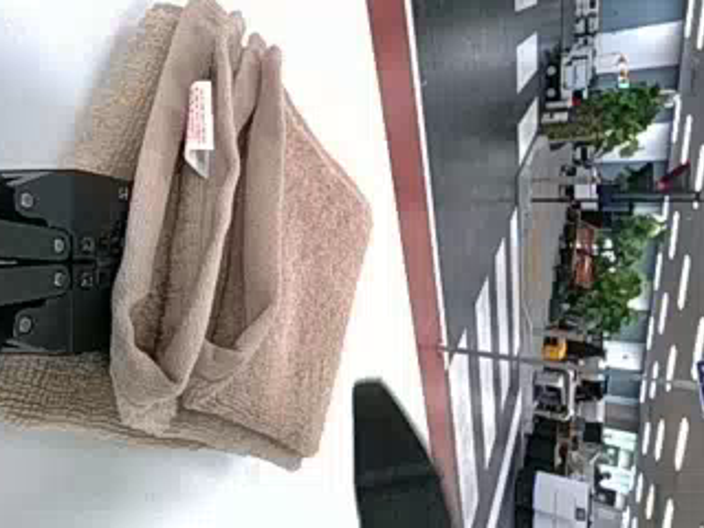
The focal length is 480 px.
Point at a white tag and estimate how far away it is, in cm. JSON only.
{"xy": [201, 115], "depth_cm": 21.8}
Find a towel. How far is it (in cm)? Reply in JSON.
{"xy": [315, 276], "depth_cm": 31.6}
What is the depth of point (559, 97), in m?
7.672
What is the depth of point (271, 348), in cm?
27.5
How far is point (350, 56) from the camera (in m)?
0.392
